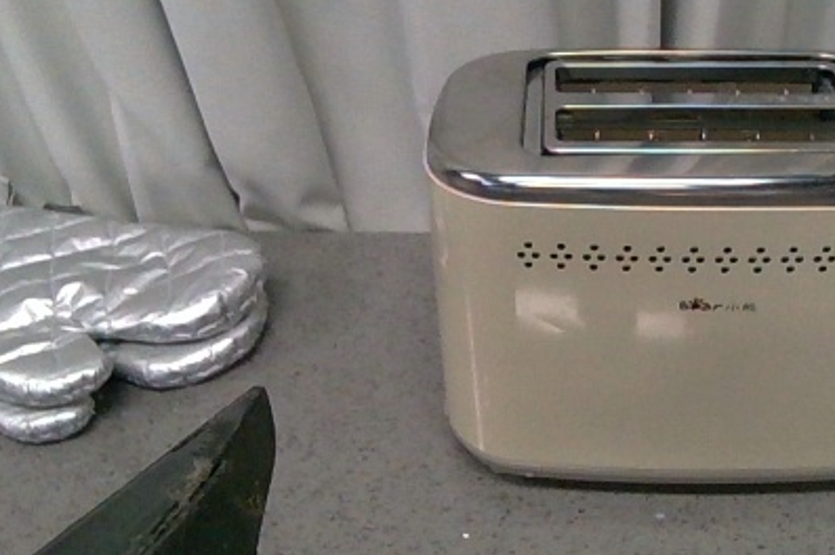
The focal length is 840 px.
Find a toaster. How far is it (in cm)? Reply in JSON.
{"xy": [707, 255], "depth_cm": 33.8}
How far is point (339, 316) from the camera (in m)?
0.548
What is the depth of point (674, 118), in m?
0.379
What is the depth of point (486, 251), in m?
0.346
